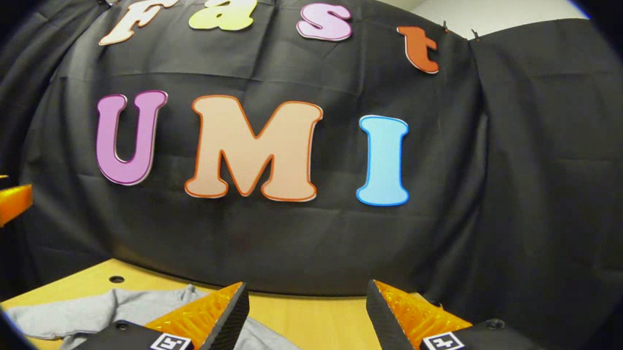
Find out if the table @ x=317, y=326 is farther than 22 cm from the camera -> Yes
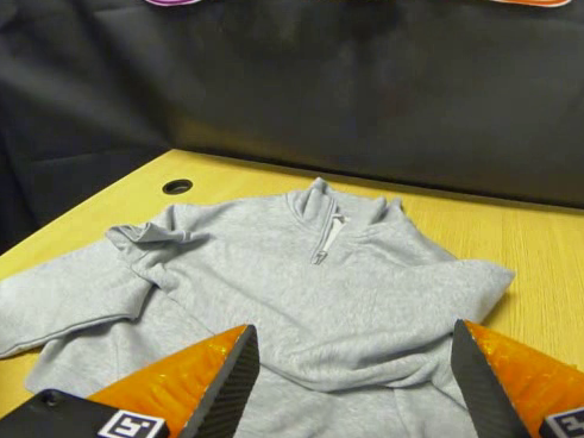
Find out if the black cloth wall @ x=429, y=93 is farther than 110 cm from the camera -> No
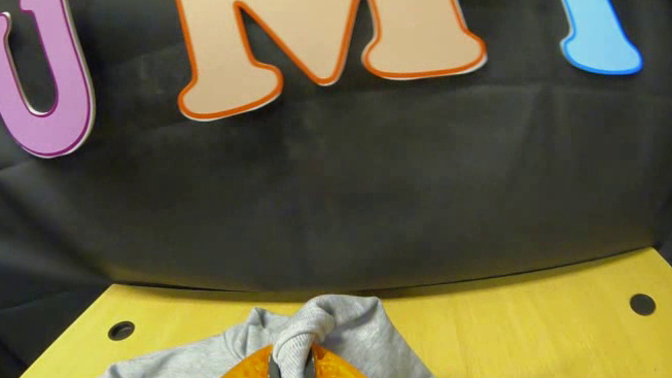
Find out if the point at x=358, y=168 is farther than 20 cm from the camera -> Yes
